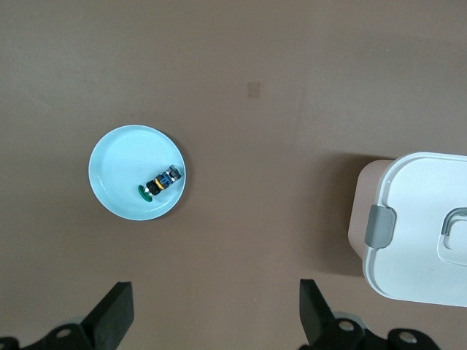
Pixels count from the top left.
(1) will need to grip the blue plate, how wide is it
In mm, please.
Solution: It measures about 186 millimetres.
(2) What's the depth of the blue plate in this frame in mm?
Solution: 548 millimetres or so.
